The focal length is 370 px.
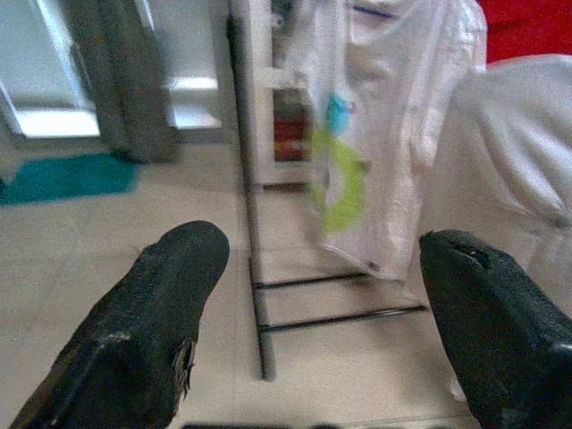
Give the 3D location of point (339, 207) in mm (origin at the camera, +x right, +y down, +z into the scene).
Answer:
(110, -16, 789)

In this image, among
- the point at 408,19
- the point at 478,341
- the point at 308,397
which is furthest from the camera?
the point at 308,397

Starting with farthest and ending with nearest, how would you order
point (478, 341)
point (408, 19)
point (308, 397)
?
point (308, 397)
point (408, 19)
point (478, 341)

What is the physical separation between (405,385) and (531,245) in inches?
20.33

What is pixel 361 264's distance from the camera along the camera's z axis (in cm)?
84.6

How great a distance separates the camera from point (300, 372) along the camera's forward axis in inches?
33.90

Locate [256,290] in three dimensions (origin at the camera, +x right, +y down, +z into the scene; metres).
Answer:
(-0.090, 0.210, 1.010)

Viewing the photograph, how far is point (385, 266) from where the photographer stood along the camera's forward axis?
802 millimetres

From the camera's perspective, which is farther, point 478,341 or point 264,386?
point 264,386

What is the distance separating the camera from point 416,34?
54.9 centimetres

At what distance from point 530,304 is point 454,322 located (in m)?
0.02

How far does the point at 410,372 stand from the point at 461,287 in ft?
2.94

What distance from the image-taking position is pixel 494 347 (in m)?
0.07

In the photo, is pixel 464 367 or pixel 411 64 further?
pixel 411 64

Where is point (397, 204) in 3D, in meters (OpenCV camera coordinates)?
(0.215, -0.022, 0.716)

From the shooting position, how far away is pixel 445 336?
8.5 centimetres

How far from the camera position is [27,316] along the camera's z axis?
95.5 centimetres

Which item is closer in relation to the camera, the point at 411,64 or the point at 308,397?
the point at 411,64

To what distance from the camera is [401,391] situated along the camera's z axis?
0.83m

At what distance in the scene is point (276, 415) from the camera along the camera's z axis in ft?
2.60

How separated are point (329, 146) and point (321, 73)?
137 millimetres

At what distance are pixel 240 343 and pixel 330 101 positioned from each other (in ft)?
2.03

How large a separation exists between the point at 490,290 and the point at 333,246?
788 mm
